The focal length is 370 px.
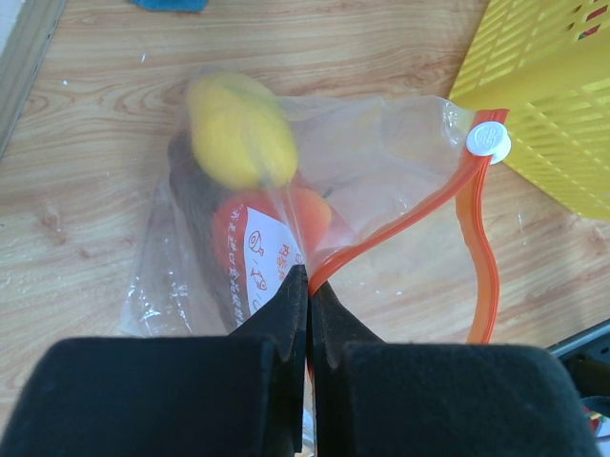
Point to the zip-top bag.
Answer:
(381,181)

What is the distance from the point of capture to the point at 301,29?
1.171 ft

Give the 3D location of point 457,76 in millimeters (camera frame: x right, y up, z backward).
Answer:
(159, 168, -398)

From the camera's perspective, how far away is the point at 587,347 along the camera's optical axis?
50.3 cm

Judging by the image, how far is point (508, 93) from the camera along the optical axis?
30.6cm

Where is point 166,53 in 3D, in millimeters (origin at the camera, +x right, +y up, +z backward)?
(-125, 154, -319)

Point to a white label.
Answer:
(262, 262)

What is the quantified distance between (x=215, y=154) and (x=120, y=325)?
17.5 centimetres

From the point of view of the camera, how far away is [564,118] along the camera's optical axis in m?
0.295

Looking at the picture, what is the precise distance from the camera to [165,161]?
0.323 m

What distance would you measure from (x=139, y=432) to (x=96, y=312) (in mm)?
330

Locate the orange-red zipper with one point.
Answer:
(419,205)

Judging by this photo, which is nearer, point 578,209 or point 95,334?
point 95,334

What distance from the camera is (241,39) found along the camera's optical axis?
33.9 centimetres

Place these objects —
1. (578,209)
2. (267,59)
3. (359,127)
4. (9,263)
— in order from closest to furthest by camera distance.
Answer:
(9,263), (267,59), (359,127), (578,209)

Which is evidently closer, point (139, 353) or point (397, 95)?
point (139, 353)

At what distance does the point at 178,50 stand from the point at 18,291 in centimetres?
23.8

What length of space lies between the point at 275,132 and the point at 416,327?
27.0 cm

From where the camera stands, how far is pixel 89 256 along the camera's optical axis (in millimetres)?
307

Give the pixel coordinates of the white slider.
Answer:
(488,139)

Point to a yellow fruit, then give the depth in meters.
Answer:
(241, 131), 0.262 meters

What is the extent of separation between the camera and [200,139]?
0.262m
